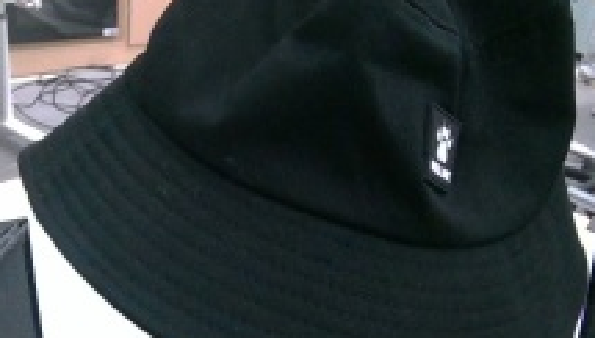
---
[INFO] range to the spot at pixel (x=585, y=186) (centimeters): 262
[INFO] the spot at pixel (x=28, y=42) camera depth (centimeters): 285
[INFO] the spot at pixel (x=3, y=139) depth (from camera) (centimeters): 223
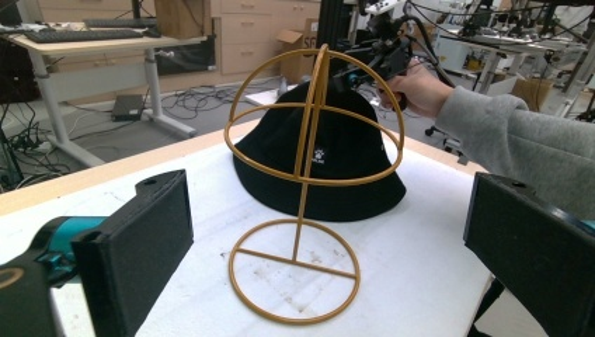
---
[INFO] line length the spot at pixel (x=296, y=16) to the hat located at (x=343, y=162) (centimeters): 350
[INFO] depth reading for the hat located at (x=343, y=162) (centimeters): 49
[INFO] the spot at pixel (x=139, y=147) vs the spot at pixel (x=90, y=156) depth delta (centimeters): 36
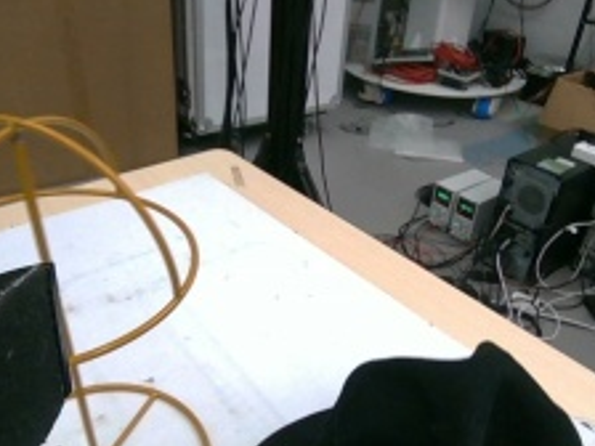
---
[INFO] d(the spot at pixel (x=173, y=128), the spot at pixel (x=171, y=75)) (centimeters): 21
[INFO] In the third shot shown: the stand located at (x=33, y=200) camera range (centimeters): 27
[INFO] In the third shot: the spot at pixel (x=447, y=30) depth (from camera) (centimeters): 325
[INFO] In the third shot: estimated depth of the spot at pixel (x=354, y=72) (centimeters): 315
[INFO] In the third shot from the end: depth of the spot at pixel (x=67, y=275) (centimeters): 48
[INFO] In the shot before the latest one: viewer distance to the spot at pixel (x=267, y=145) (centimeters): 53
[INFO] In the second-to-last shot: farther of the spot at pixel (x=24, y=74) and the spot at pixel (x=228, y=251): spot at pixel (x=24, y=74)
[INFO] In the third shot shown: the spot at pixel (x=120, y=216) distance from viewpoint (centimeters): 68
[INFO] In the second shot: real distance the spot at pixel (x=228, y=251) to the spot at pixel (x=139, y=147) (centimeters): 182
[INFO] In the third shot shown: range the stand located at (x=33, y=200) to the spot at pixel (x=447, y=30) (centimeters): 329
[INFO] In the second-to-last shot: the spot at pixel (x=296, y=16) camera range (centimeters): 352
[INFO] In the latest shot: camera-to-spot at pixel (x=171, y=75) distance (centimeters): 220
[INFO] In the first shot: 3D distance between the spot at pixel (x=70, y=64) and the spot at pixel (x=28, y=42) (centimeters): 25
